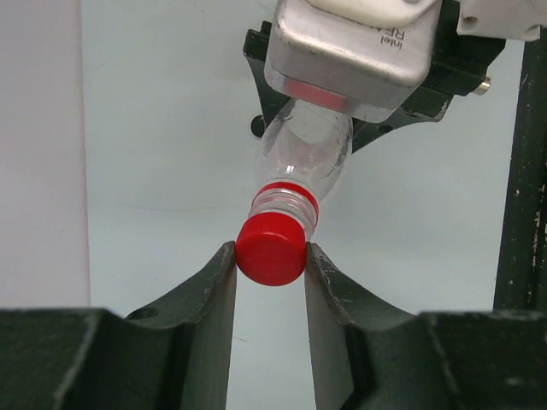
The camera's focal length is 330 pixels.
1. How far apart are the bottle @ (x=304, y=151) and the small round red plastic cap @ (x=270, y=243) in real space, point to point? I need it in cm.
5.9 cm
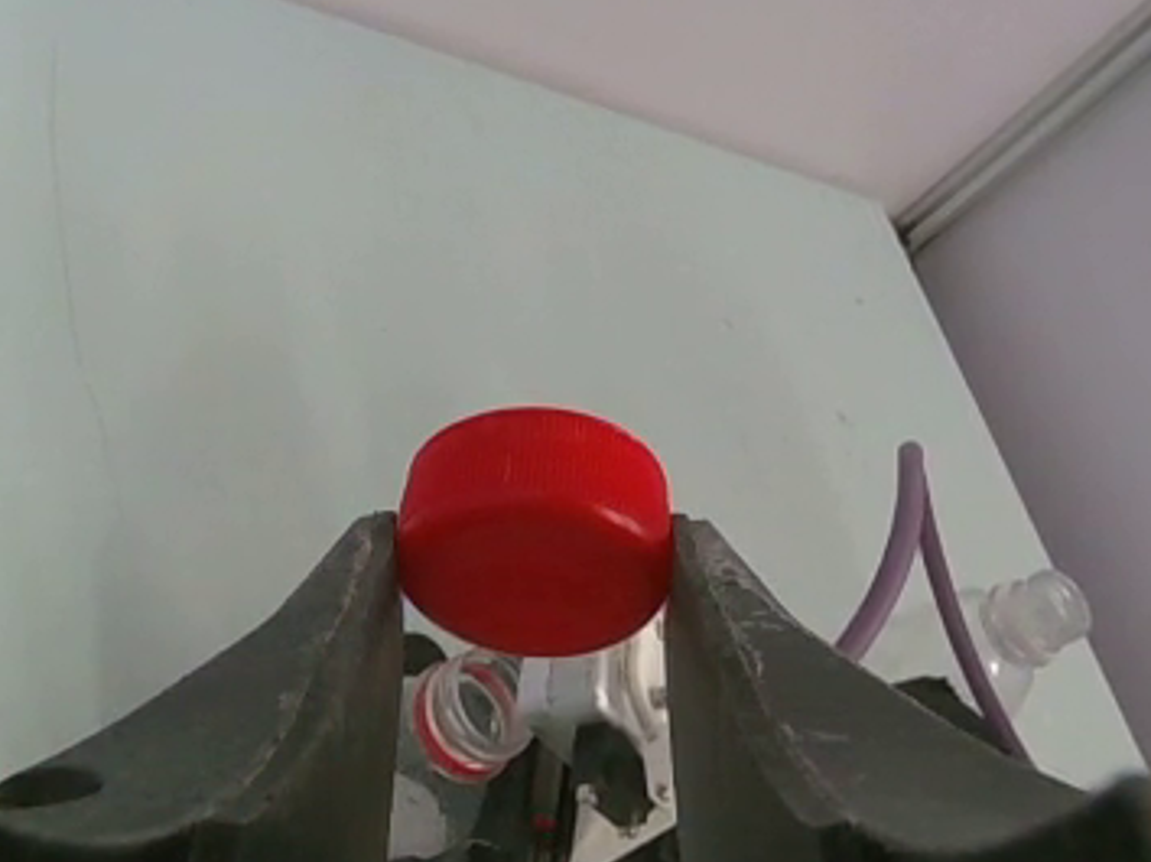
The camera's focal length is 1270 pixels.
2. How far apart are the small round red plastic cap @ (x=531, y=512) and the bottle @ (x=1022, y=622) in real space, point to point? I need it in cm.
36.2 cm
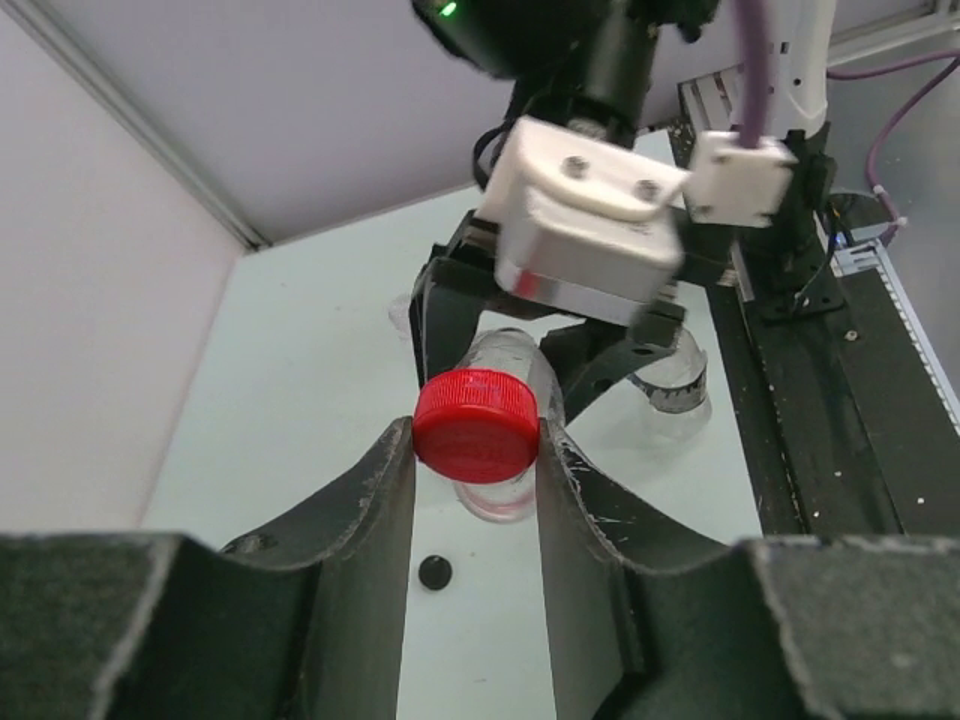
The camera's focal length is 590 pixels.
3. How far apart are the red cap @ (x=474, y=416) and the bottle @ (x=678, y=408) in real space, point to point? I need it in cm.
37.7 cm
